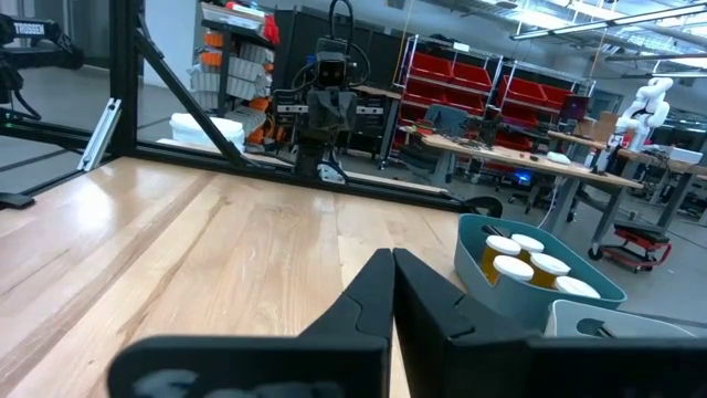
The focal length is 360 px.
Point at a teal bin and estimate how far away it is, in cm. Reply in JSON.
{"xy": [521, 300], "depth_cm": 36.7}
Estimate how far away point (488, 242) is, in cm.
48.4
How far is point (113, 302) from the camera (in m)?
0.327
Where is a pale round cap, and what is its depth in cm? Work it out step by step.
Position in the image: (509, 265)
Opposite edges: (494, 260), (531, 275)
Size in the image = sqrt((531 - 494)^2 + (275 - 260)^2) = 40 px
True size: about 4.4 cm
Depth = focal length * true size / size in the image = 360 * 4.4 / 40 = 39.6 cm
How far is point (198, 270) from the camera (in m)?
0.401
